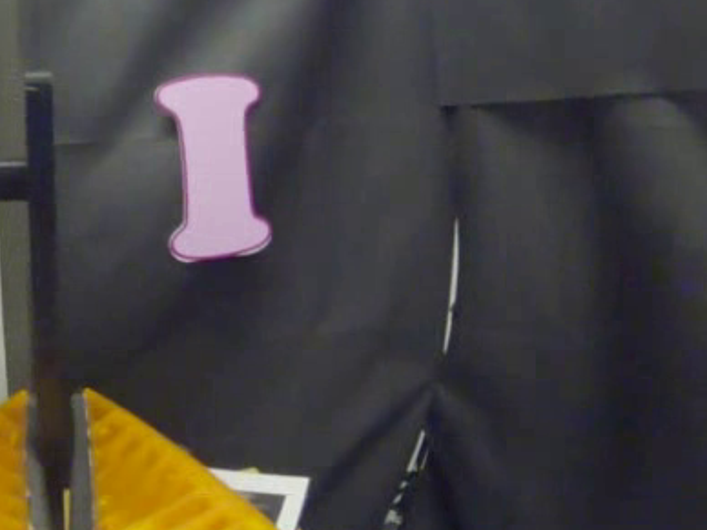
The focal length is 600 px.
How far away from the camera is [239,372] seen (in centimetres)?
99.0

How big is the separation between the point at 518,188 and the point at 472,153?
0.119m

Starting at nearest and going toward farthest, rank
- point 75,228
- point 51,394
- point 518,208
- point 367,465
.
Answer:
1. point 51,394
2. point 75,228
3. point 518,208
4. point 367,465

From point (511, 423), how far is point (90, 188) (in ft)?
2.910

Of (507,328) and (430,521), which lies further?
(430,521)

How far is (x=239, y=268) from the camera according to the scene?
3.049ft

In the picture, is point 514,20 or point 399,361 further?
point 399,361

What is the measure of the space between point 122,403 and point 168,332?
0.523ft

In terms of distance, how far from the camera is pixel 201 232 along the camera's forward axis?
2.800ft

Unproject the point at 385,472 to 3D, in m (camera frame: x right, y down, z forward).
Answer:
(0.121, 0.516, 1.275)

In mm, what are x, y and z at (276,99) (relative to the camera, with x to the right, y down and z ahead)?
(-112, -291, 888)

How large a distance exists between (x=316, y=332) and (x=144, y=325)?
0.308 metres

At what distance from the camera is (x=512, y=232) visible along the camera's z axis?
1001 millimetres

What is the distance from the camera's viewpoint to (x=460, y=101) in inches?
39.84

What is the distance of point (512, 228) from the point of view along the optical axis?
39.32 inches

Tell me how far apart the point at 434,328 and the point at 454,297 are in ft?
0.252

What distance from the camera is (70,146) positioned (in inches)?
29.33

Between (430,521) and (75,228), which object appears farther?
(430,521)

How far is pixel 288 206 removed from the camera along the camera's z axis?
3.106ft

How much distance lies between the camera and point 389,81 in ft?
3.238

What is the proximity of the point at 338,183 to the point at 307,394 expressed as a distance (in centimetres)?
43.1

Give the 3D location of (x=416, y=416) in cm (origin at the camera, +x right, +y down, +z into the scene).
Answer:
(16.3, 35.6, 123.9)

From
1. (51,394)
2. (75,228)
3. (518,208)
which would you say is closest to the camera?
(51,394)
